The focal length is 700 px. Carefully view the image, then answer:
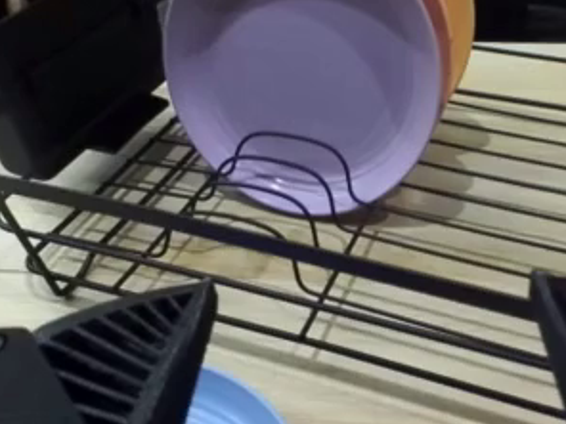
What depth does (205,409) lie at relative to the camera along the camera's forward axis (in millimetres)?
335

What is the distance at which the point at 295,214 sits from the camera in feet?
1.490

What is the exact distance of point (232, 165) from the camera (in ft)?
1.494

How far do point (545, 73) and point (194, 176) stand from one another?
1.018 ft

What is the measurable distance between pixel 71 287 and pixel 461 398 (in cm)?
22.9

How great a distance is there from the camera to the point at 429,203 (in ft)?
1.491

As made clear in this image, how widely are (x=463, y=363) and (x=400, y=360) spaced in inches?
1.28

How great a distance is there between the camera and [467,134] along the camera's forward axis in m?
0.515

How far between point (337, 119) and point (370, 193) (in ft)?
0.169

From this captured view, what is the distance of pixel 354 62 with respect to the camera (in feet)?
1.372

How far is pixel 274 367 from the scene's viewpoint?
1.190 feet

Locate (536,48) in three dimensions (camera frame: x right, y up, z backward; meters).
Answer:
(0.229, 0.148, -0.613)

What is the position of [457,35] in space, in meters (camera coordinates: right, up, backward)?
(0.112, 0.114, -0.440)

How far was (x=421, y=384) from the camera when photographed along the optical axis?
0.345 meters

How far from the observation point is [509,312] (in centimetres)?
25.7

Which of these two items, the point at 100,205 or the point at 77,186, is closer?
the point at 100,205

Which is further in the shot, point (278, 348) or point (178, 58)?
point (178, 58)

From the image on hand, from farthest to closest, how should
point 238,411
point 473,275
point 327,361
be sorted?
point 473,275 → point 327,361 → point 238,411

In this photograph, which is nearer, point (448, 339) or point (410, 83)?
point (448, 339)

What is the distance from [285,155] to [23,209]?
180mm

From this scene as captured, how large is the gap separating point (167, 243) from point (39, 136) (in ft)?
0.322

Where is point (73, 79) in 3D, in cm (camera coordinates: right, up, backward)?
(-12.8, 8.2, -45.2)

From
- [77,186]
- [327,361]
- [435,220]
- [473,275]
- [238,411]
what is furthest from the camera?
[77,186]
